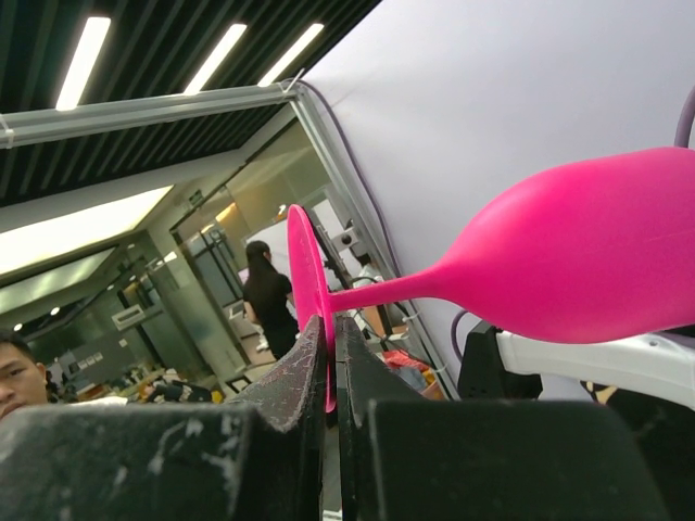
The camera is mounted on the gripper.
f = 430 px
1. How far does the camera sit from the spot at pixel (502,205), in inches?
6.3 in or so.
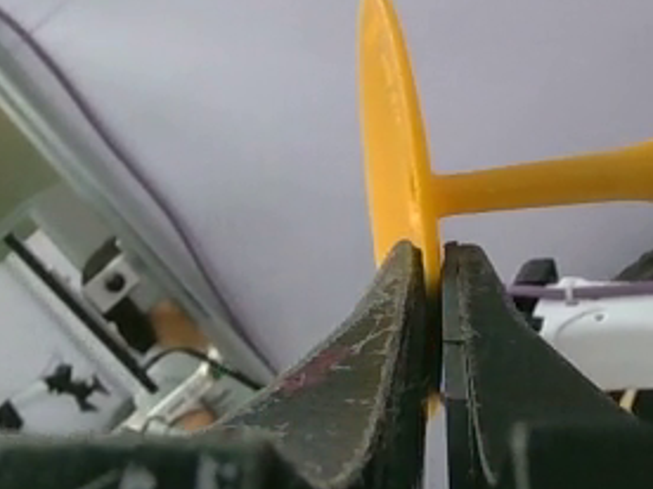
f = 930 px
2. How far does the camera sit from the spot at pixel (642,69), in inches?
32.4 in or so.
